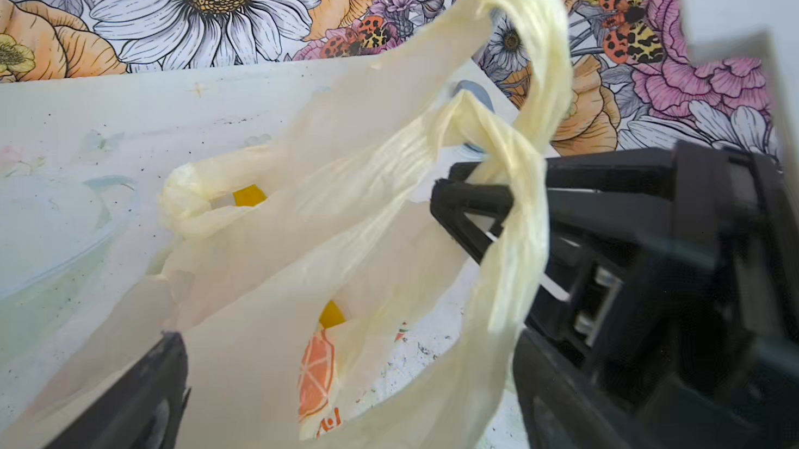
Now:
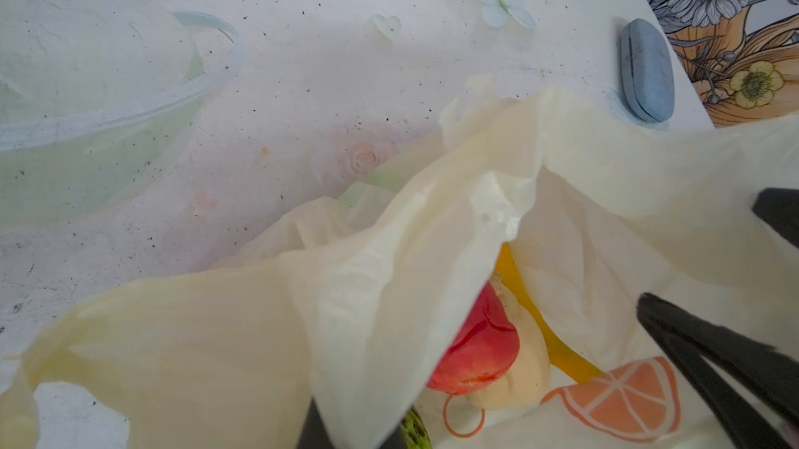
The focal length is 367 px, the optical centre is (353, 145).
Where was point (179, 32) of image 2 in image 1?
[89, 195]
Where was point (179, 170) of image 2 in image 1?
[94, 298]
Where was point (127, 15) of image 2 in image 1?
[46, 195]
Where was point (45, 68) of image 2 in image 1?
out of view
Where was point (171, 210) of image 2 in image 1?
[89, 330]
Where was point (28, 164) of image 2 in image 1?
out of view
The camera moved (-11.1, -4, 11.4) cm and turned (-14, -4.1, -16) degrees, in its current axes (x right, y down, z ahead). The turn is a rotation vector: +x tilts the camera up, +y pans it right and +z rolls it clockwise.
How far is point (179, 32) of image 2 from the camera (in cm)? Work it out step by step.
Same point in image 1: (89, 195)
Lens distortion: small
Corrected for the turn = (89, 195) rotated by (14, 4.1, 16) degrees = (131, 36)
Shift in x = 131 − 179 = -48 px
Pixels from centre = 131 − 353 = -222 px
Depth = (focal length × move right − pixels from centre × move ahead) / shift = (367 × (-11.1) − (-222) × 11.4) / (-48) = (-4073.7 − (-2530.8)) / (-48) = -1542.9 / (-48) = 32.1 cm
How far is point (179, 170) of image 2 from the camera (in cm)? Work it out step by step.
Same point in image 1: (94, 298)
Lens distortion: small, but non-square pixels can throw off triangulation
Depth by eye ≈ 27.4 cm
